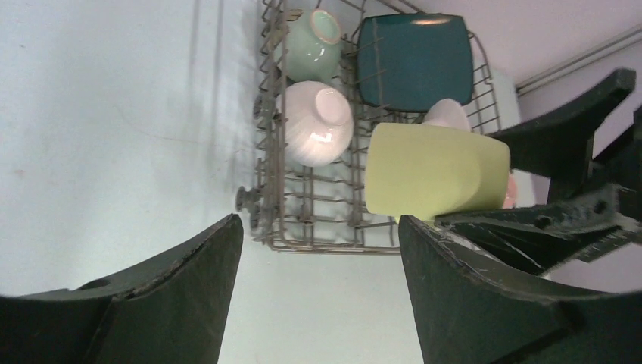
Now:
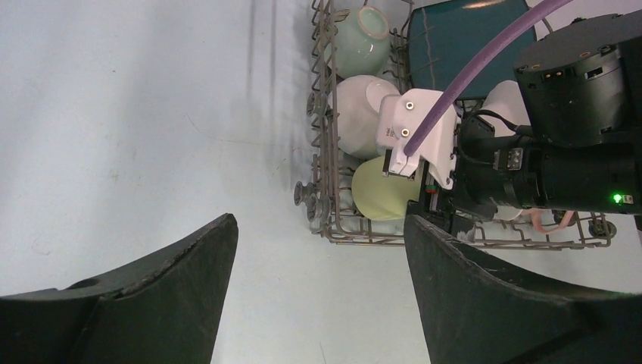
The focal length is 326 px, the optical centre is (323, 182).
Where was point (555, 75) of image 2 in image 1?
moved
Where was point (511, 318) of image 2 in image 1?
on the gripper
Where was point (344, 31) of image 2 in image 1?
[295, 32]
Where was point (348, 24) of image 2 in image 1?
[300, 25]
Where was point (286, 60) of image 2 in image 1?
[233, 55]
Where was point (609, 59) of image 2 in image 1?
moved
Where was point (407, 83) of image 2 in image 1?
[355, 91]
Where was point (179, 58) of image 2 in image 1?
[109, 39]
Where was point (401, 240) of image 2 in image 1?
[341, 248]
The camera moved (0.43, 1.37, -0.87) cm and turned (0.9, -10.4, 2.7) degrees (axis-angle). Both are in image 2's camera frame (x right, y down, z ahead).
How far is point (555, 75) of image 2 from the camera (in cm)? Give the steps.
Match in image 1: it moved, so can't triangulate
Depth by eye: about 17.0 cm
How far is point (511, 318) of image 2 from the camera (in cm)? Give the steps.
Match in image 1: it moves with the camera, so can't triangulate
Depth by eye: about 6.5 cm
